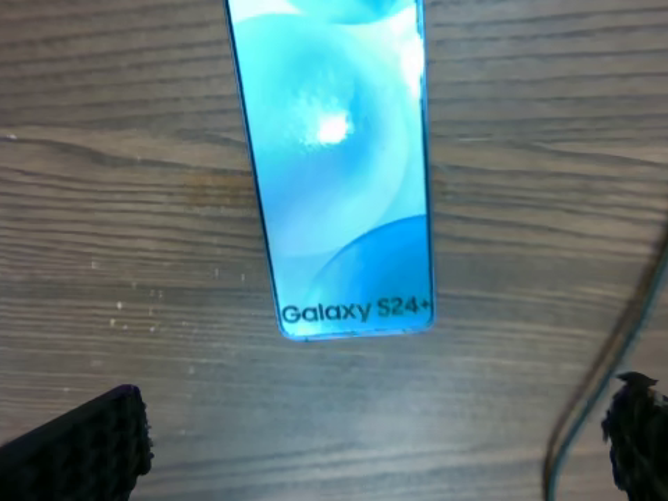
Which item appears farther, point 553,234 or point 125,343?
point 125,343

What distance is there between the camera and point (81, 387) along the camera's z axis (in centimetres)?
25.1

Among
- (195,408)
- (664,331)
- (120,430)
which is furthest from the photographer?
(195,408)

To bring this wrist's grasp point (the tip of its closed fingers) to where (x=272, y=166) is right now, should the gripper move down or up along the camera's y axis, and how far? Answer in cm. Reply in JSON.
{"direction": "up", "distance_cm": 7.0}

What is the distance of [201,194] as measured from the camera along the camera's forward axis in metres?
0.210

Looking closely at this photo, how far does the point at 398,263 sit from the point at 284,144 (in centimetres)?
7.2

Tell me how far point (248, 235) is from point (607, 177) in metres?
0.165

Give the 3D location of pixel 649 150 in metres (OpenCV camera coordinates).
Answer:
(0.138, -0.044, 0.187)

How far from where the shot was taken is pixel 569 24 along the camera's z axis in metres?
0.175

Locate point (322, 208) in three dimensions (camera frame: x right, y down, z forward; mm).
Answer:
(-5, -19, 199)

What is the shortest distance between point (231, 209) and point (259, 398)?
0.104 metres

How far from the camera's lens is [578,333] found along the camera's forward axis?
0.218 m

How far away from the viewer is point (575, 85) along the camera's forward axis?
0.182 metres

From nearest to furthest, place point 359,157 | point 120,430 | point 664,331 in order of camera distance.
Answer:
point 120,430, point 359,157, point 664,331

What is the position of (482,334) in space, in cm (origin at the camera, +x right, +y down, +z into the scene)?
(7.4, 4.2, 22.2)

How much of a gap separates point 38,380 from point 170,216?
0.124 metres

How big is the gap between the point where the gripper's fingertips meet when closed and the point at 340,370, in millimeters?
143

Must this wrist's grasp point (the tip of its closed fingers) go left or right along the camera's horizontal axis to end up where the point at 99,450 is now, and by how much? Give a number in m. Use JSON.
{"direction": "left", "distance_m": 0.047}

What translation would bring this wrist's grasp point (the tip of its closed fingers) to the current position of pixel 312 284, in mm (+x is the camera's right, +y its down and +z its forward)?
(-16, -18, 116)

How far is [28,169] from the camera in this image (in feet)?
0.700

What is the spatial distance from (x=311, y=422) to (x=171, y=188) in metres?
0.141

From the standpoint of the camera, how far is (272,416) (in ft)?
0.813

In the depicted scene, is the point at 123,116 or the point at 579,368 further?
the point at 579,368

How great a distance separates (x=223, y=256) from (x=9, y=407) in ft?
0.511

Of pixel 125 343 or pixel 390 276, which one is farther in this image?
pixel 125 343

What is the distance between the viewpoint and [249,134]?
0.192 m

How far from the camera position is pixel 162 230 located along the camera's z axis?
218mm
